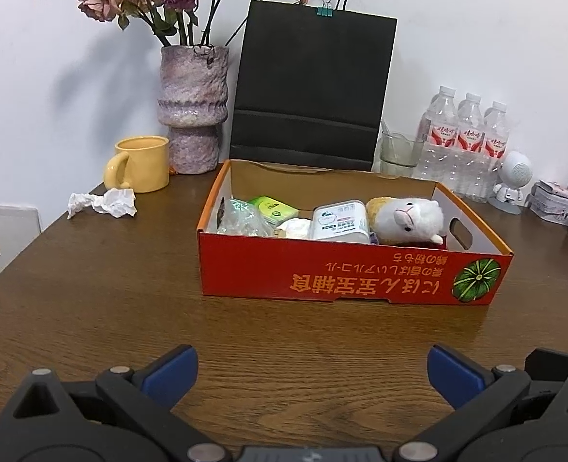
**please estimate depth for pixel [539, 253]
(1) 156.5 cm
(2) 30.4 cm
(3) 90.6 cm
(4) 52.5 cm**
(4) 52.5 cm

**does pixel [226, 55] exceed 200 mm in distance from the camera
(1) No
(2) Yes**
(2) Yes

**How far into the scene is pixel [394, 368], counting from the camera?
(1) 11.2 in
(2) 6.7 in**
(1) 11.2 in

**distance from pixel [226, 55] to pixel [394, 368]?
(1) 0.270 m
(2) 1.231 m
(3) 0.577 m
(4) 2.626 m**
(3) 0.577 m

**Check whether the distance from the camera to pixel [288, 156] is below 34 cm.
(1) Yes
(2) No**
(2) No

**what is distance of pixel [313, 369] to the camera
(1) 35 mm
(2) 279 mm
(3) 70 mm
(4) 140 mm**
(2) 279 mm

